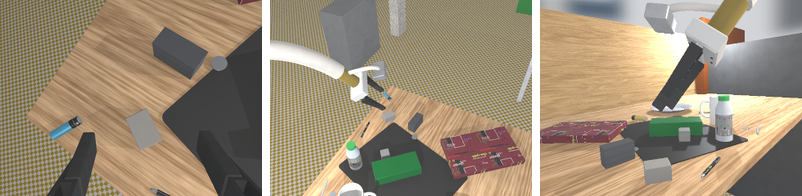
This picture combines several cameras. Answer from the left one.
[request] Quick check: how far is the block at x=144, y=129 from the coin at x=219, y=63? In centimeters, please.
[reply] 14.5cm
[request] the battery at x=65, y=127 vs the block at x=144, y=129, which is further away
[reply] the battery
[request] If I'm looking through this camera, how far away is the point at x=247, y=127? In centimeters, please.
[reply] 23.9cm
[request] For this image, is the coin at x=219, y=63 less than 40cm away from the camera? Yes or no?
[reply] yes
